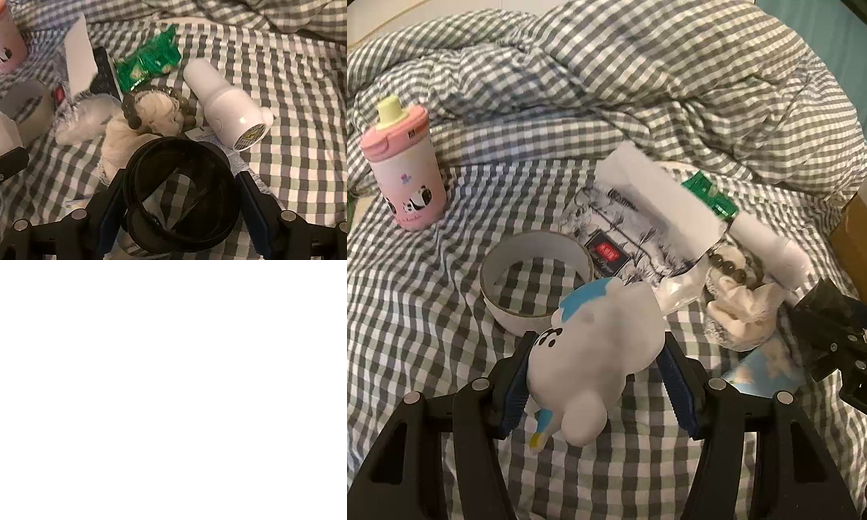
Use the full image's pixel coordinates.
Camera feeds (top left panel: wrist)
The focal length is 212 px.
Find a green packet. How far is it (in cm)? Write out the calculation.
Position in the image: (150, 61)
Endpoints: (118, 81), (177, 44)
Size in the image = √((177 − 118)² + (81 − 44)²) = 70 px
Actual size ≈ 7.5 cm
Depth = focal length × actual size ÷ size in the image = 212 × 7.5 ÷ 70 = 22.7 cm
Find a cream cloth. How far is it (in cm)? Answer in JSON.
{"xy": [130, 135], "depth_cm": 16.0}
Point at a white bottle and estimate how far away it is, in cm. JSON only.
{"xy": [225, 101], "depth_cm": 16.2}
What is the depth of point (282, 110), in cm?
19.2
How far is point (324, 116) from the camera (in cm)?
18.0
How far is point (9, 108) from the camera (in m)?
0.210
